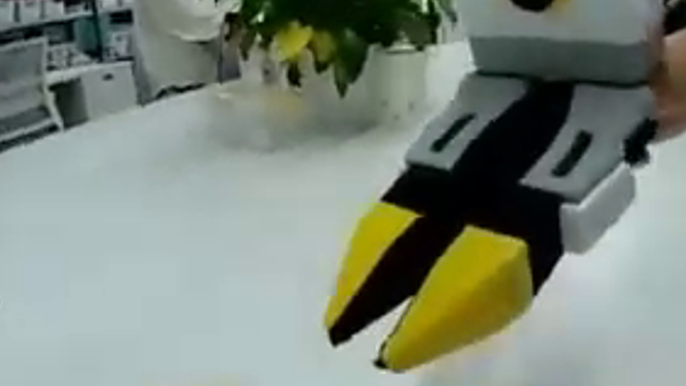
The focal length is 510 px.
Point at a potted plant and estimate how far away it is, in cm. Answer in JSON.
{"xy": [335, 10], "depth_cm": 68.9}
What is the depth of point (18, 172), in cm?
70.6
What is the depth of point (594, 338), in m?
0.275
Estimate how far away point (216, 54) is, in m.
1.454
